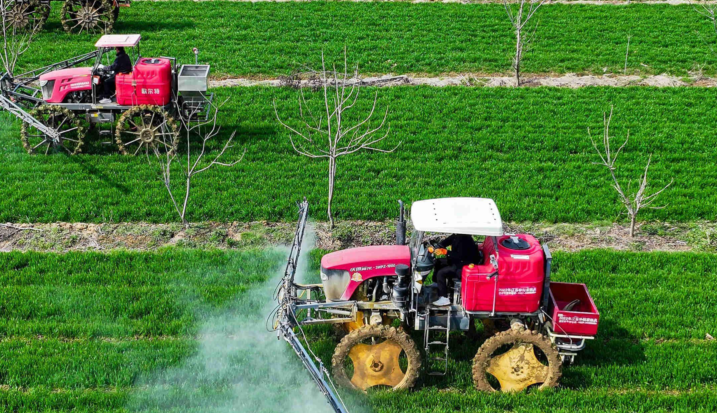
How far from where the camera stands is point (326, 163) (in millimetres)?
20367

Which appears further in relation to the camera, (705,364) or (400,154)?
(400,154)

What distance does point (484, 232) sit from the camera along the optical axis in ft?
41.3

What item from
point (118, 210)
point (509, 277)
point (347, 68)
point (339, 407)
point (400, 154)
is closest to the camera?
point (339, 407)

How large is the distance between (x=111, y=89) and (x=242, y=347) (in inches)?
349

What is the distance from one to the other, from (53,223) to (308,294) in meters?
5.98

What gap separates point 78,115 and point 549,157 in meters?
10.00

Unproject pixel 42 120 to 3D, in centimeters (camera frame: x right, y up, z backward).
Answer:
(-701, 194, -2096)

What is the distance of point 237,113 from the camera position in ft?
74.5

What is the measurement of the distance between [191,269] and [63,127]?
644 centimetres

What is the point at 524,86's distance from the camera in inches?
1010

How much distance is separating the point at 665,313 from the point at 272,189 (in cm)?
739

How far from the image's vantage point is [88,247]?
1665 centimetres

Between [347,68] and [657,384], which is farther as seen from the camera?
[347,68]

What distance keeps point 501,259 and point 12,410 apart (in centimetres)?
661

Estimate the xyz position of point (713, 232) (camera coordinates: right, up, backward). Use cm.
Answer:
(616, -48, -1840)

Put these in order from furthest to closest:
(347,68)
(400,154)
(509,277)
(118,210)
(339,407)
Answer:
(347,68), (400,154), (118,210), (509,277), (339,407)

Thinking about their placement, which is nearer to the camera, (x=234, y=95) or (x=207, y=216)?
(x=207, y=216)

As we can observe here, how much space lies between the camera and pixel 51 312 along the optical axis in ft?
47.0

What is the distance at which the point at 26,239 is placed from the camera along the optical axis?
1669 centimetres

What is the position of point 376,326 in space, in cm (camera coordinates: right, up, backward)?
(21, -152, -1254)

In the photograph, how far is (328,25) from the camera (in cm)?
3045

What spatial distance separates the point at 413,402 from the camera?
41.3ft
